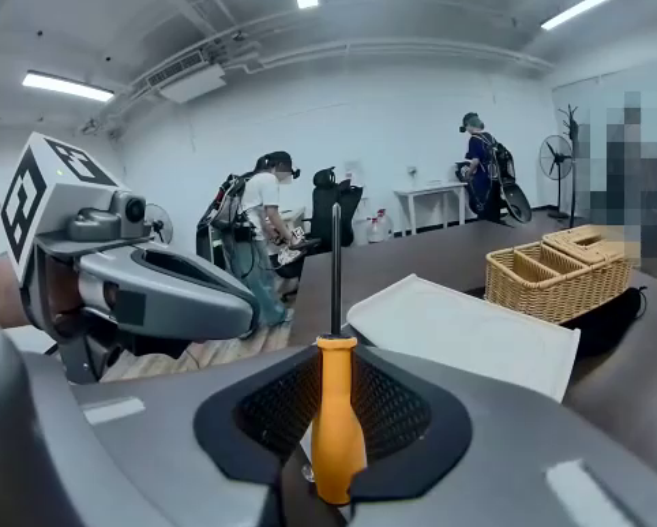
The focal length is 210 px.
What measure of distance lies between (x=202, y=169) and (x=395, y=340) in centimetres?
376.3

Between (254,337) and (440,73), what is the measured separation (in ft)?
13.86

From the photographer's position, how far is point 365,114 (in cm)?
247.5

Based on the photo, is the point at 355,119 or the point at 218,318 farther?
the point at 355,119

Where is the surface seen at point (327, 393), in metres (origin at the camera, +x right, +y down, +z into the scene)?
(-0.001, 0.069, 0.101)

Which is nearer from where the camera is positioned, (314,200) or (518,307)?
(518,307)

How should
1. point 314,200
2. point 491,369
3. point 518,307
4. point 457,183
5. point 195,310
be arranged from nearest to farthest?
point 195,310, point 491,369, point 518,307, point 314,200, point 457,183

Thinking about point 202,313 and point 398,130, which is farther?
point 398,130

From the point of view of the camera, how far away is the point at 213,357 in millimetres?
1545

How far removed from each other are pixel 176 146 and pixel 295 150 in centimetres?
212.9

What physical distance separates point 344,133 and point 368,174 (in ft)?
2.26

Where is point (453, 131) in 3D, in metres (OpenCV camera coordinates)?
(1.887, -1.984, 2.460)

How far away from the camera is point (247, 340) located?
5.411 ft

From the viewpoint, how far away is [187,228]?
126.86 inches

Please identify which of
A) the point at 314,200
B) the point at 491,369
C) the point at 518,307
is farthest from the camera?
the point at 314,200

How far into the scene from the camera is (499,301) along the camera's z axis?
273 millimetres

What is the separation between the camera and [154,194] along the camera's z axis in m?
3.04

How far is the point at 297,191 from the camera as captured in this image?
2.93m

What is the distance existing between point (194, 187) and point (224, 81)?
174.6 cm

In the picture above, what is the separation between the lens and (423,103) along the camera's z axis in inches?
92.42

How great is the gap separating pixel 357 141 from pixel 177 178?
9.956 ft

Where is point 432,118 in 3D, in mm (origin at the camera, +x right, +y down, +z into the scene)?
(1534, -2142, 2417)

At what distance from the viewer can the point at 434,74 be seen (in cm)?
215.5
